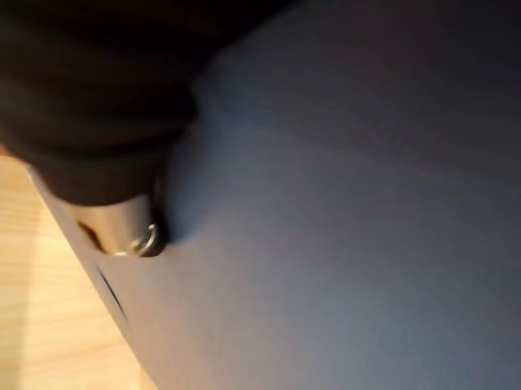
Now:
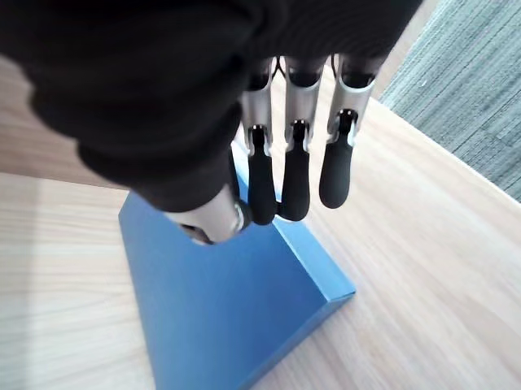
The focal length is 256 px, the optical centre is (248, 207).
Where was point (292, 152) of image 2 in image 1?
moved
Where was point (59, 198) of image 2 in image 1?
hidden
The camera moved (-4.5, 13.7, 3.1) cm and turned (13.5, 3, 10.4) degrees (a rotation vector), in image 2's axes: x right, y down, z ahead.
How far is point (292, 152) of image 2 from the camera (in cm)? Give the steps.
Match in image 1: it moved, so can't triangulate
Depth ≈ 14.1 cm
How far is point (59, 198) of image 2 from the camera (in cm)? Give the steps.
Match in image 1: hidden, so can't triangulate
Depth ≈ 41.0 cm
